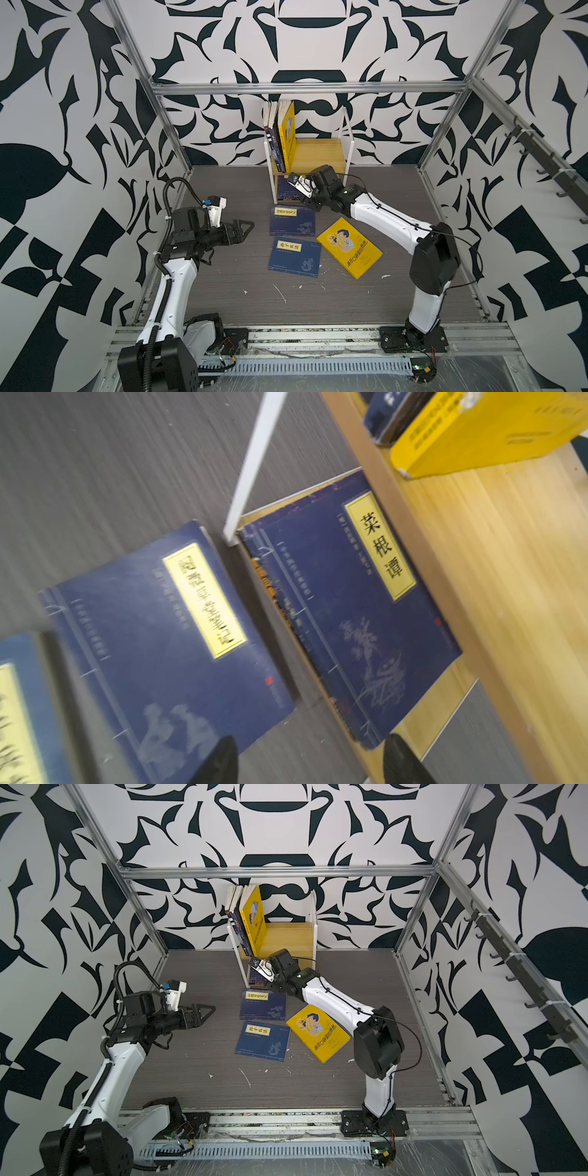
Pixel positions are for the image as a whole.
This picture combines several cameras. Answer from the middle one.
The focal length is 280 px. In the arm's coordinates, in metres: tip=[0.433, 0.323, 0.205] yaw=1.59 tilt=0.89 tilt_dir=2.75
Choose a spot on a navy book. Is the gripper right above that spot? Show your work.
Navy book: pixel (359, 611)
Going straight down, the gripper lands at: (221, 712)
Offset right in the image ≈ 0.090 m
Offset up in the image ≈ 0.074 m
Image right, in the arm's axes = (cos(yaw), sin(yaw)) = (cos(1.59), sin(1.59)) = (-0.019, 1.000)
Image up, in the arm's axes = (-sin(yaw), cos(yaw)) = (-1.000, -0.019)
Move = offset right · image right + offset up · image up = 0.090 · (-0.019, 1.000) + 0.074 · (-1.000, -0.019) = (-0.076, 0.089) m
New position = tip + move = (0.433, 0.323) + (-0.076, 0.089) = (0.357, 0.412) m
Distance to move = √((-0.076)² + 0.089²) = 0.117 m
Lined up (within 0.02 m)? 0.117 ≥ 0.02, so no
